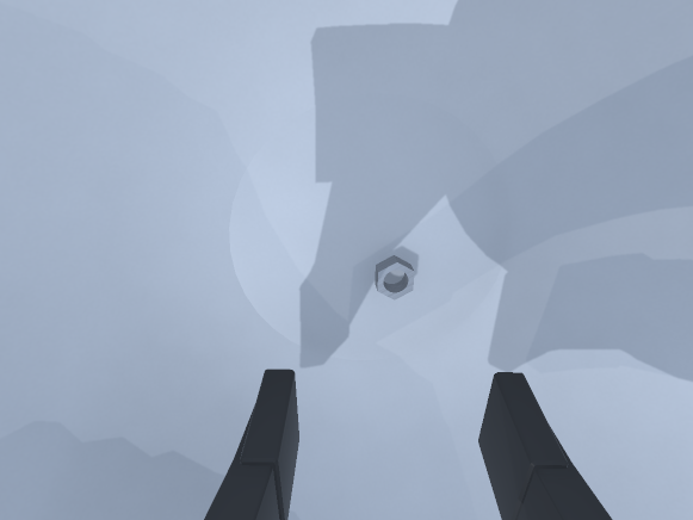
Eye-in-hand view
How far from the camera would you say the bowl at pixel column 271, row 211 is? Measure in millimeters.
102
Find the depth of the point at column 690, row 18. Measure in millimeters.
69
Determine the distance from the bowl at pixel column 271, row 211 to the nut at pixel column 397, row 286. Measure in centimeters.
3.9
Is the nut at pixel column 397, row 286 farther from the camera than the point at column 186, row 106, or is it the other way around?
nut at pixel column 397, row 286
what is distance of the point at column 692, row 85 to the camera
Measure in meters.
0.076
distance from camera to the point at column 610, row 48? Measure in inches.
3.1
